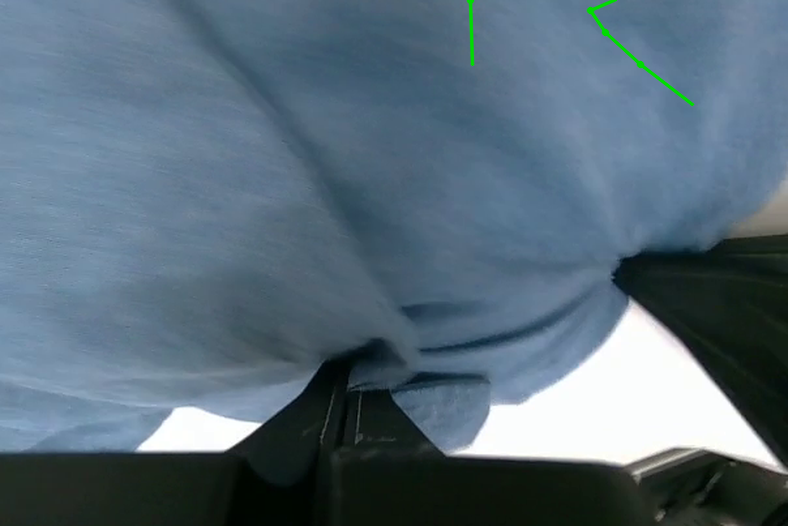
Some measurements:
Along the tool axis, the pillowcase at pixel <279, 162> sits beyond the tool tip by 19 millimetres.
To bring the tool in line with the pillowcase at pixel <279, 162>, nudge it left.
